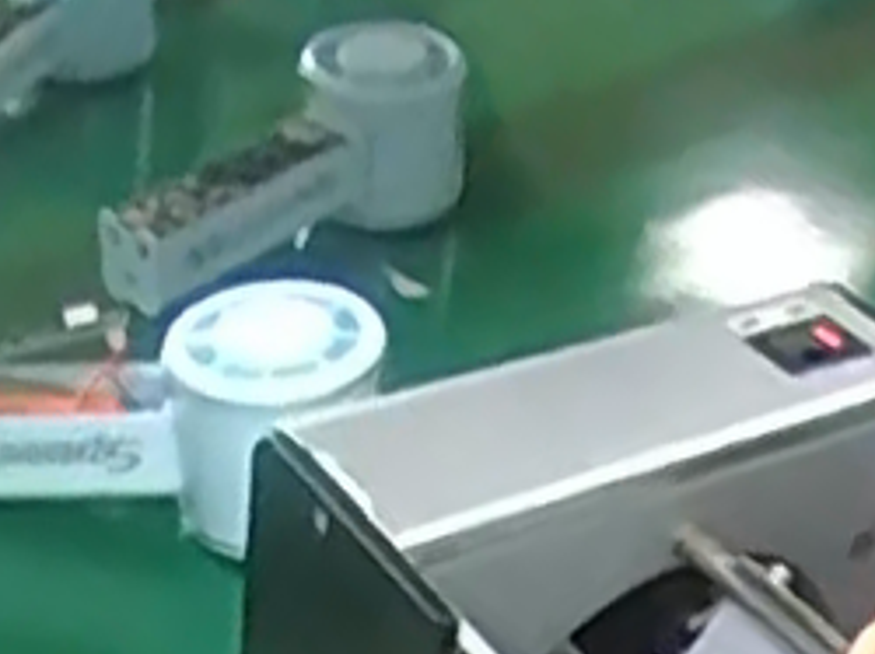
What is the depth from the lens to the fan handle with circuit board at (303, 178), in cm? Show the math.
Edge pixels: (96, 222), (463, 98)
Actual span parallel to the image plane ≈ 13.2 cm
Apparent span = sqrt((463 - 96)^2 + (222 - 98)^2) = 387 px
Focal length ≈ 2030 px
Distance = focal length * actual span / apparent span = 2030 * 13.2 / 387 = 69.2 cm
